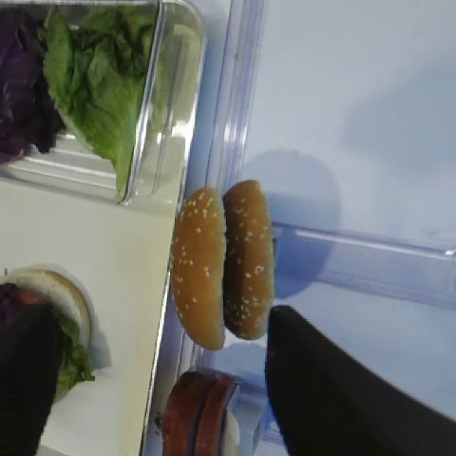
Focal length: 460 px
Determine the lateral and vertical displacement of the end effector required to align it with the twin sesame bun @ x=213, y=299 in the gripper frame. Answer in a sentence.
Move 2.4 cm to the right and 4.1 cm down.

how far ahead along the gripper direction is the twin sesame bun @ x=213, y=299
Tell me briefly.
Approx. 8.5 cm.

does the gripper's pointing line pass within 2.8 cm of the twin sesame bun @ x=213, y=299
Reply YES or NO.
NO.

